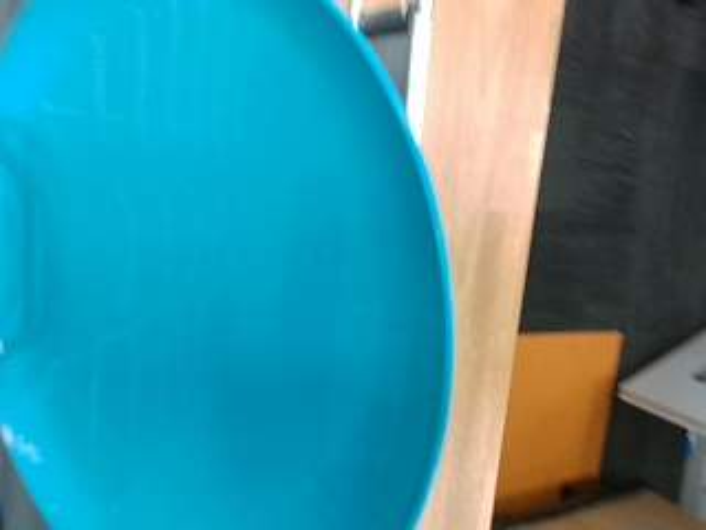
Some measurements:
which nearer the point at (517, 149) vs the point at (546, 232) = point at (517, 149)
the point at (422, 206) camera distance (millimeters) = 125
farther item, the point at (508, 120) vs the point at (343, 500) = point at (508, 120)
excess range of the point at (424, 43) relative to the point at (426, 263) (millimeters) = 64
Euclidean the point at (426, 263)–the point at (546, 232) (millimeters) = 1307
